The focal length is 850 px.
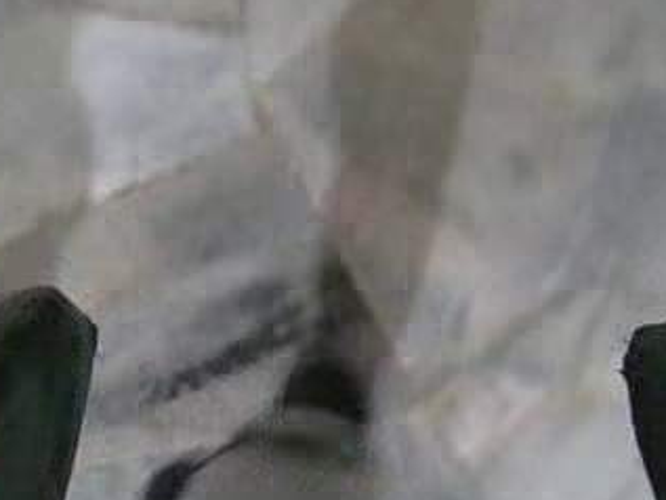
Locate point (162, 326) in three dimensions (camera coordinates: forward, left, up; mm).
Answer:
(601, 121, -55)

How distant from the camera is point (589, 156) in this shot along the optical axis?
62.8 centimetres

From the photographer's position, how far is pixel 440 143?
623mm

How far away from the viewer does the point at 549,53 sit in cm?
63.3

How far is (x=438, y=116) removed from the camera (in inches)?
24.60

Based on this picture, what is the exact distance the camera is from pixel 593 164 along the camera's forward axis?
627mm

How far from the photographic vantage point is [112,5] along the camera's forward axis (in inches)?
24.58

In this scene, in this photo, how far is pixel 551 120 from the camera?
62.9 cm

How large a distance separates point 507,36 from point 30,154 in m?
0.351

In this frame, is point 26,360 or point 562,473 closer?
point 26,360

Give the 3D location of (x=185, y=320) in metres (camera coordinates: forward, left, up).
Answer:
(0.602, 0.105, -0.051)

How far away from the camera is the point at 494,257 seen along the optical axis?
0.618 metres

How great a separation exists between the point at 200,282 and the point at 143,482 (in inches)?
5.76

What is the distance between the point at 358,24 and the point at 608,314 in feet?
0.892

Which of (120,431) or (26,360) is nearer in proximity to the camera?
(26,360)

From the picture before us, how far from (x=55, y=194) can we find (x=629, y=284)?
0.413 m

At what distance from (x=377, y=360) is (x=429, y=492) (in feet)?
0.328

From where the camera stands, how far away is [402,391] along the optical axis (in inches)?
23.80

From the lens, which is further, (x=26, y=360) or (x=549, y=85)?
(x=549, y=85)

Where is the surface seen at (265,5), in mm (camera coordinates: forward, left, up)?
(628, 49, 174)

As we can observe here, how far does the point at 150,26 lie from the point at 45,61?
0.080m
